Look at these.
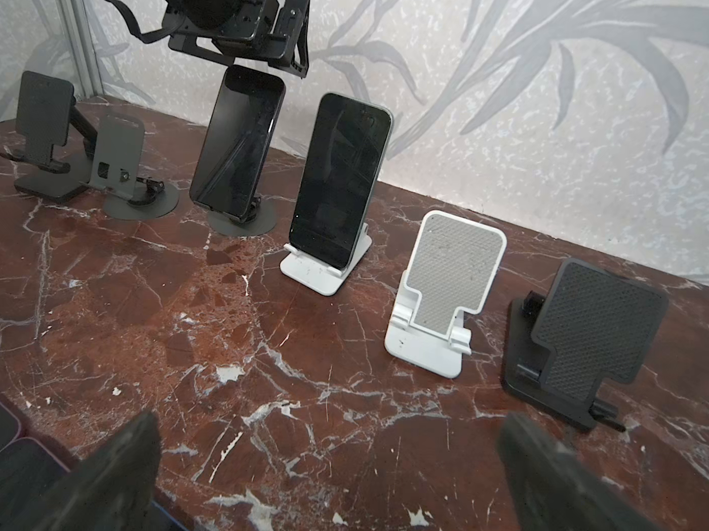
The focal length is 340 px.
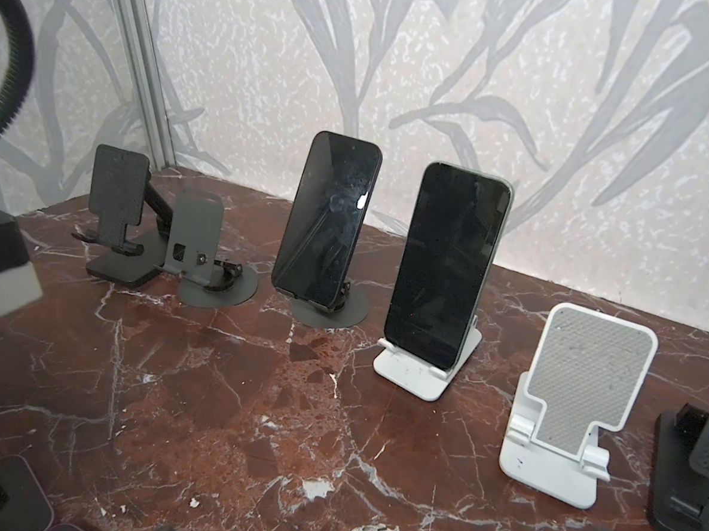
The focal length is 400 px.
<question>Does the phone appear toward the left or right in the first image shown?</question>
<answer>left</answer>
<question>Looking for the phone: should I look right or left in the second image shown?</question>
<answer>right</answer>
